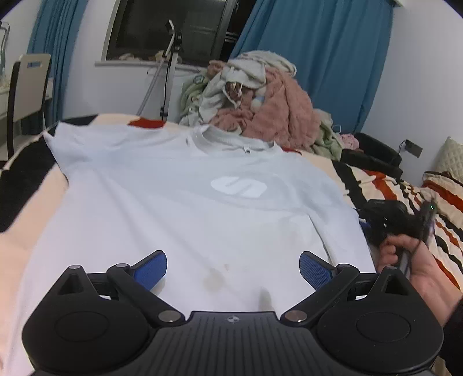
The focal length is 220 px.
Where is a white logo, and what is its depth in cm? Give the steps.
Position in the image: (238, 186)
Opposite edges: (210, 182), (265, 190)
Size in pixels = sqrt((265 - 210)^2 + (190 - 182)^2) = 56 px
Real size: about 9.5 cm
Distance from the camera = focal length * real size / size in pixels = 220 * 9.5 / 56 = 37.3 cm
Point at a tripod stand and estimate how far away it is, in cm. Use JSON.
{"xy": [170, 67], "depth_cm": 110.7}
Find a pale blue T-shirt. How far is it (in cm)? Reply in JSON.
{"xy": [185, 202], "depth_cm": 30.1}
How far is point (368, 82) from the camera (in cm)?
157.0
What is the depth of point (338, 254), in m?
0.282
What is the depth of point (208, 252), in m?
0.240
